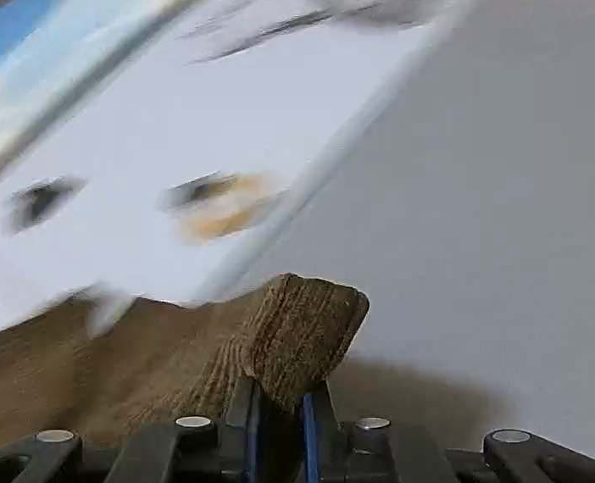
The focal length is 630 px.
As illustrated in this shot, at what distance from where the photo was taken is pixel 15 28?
33.48 inches

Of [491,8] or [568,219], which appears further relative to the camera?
[491,8]

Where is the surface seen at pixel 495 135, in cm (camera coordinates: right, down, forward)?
(11.5, -6.2, 35.4)

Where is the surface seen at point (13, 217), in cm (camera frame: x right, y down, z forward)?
(-23.7, -2.0, 49.2)

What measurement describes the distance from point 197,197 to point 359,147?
0.367ft

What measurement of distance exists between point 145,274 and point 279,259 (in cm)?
9.2

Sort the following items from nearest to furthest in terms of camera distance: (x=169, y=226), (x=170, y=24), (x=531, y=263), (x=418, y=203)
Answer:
(x=531, y=263) < (x=418, y=203) < (x=169, y=226) < (x=170, y=24)

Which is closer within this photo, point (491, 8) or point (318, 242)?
point (318, 242)

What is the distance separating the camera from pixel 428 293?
296mm

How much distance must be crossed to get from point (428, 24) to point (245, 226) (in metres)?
0.22

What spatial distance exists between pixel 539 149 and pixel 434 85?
99 millimetres

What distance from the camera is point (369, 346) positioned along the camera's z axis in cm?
28.8

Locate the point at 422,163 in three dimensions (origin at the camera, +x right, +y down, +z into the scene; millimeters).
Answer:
(72, -45, 360)

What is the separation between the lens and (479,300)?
283mm

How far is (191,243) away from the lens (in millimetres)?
388

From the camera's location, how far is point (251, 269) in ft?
1.16

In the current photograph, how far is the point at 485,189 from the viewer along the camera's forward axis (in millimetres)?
328

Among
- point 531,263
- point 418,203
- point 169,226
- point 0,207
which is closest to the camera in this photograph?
point 531,263

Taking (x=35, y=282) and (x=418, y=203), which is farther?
(x=35, y=282)

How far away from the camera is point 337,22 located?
50.2 centimetres

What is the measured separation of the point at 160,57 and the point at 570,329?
463 millimetres

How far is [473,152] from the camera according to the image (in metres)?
0.35

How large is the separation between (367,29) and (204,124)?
0.15m
